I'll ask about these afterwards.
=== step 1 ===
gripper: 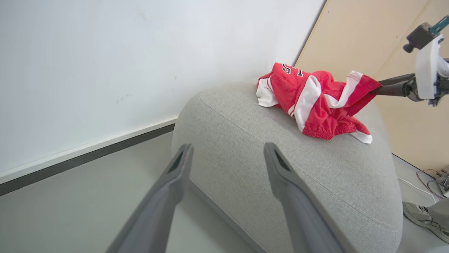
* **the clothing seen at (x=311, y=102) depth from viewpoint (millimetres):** 354
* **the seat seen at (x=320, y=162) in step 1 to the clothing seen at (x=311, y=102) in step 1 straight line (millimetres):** 123
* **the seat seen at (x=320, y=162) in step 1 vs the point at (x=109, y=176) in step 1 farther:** point at (x=109, y=176) in step 1
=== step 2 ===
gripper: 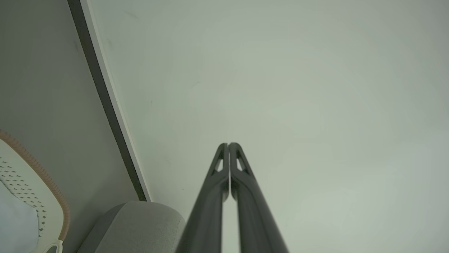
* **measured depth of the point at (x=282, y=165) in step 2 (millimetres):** 786
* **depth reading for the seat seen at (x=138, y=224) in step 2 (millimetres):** 568
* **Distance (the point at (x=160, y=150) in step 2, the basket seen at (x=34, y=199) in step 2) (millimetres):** 451
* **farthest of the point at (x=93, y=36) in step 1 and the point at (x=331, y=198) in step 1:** point at (x=93, y=36) in step 1
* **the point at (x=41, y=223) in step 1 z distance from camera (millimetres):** 382
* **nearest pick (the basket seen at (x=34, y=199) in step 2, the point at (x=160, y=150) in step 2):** basket seen at (x=34, y=199) in step 2
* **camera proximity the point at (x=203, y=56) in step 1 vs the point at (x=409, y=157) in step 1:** point at (x=203, y=56) in step 1
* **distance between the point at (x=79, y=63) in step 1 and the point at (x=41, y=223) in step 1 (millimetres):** 396
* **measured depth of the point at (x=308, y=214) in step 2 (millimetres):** 955
